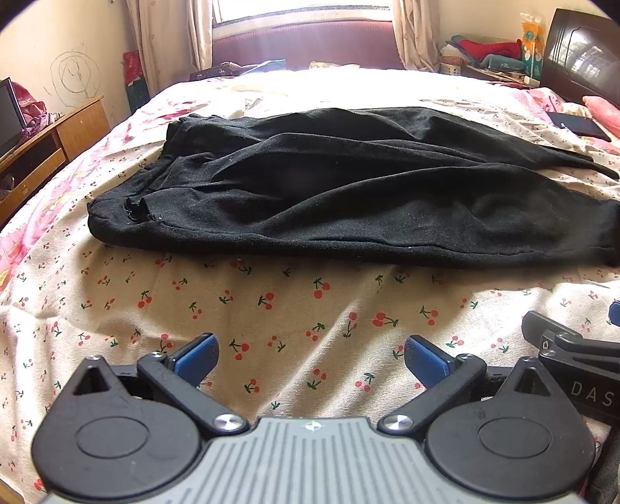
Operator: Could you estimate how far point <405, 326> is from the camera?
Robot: 19 centimetres
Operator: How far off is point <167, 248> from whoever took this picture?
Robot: 23 centimetres
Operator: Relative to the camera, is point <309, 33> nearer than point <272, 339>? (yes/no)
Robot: no
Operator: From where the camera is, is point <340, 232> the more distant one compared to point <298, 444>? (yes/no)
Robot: yes
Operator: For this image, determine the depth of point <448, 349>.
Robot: 17 centimetres
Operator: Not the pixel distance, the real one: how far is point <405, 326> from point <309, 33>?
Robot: 218 centimetres
